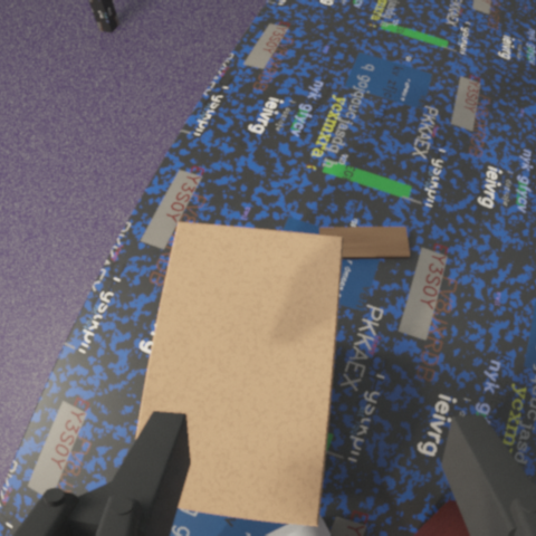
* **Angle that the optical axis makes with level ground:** 67 degrees
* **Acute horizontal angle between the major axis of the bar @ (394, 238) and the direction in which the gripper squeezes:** 3 degrees
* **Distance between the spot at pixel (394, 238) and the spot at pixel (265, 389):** 237 mm
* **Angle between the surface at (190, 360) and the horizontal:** 0 degrees
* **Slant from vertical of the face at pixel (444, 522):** 0 degrees
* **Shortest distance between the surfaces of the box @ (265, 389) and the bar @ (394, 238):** 66 mm
